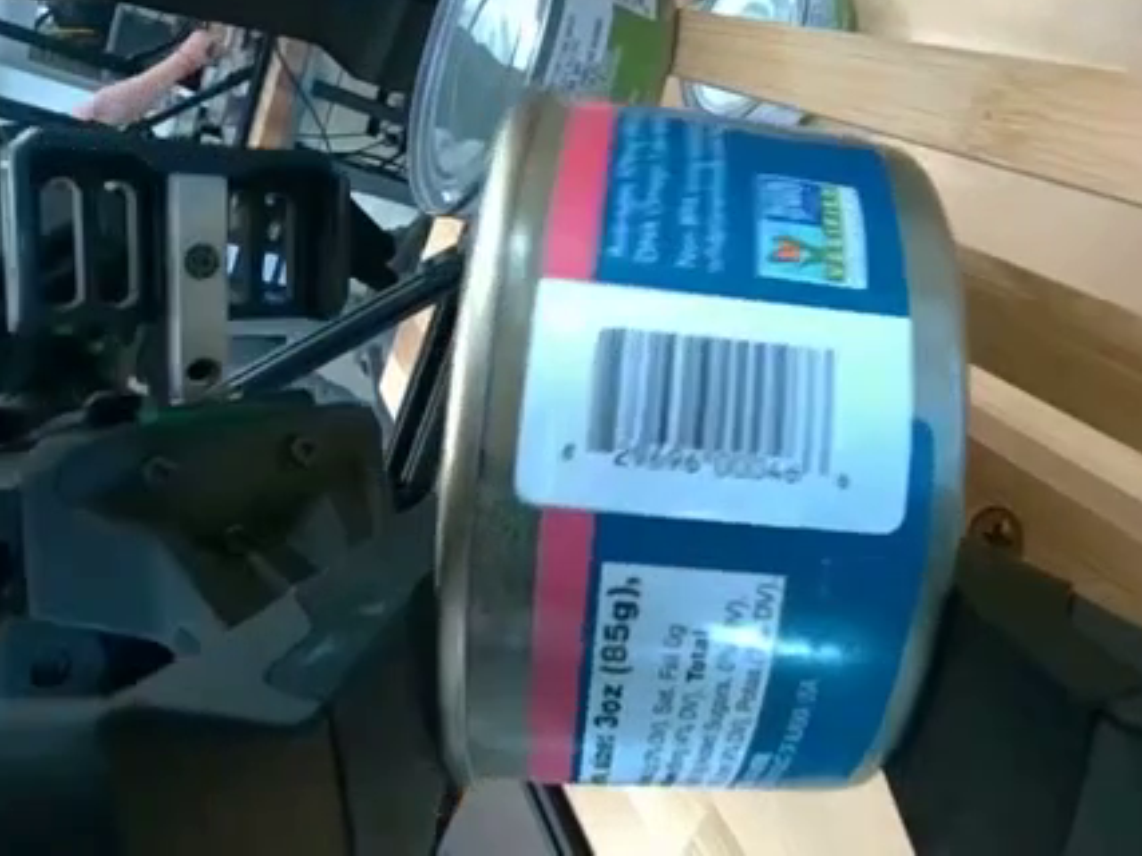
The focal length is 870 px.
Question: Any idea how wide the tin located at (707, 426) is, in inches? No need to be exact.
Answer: Around 2 in.

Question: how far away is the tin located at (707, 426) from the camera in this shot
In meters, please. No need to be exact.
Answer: Around 0.07 m.

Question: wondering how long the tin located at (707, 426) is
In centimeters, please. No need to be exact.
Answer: Around 7 cm.

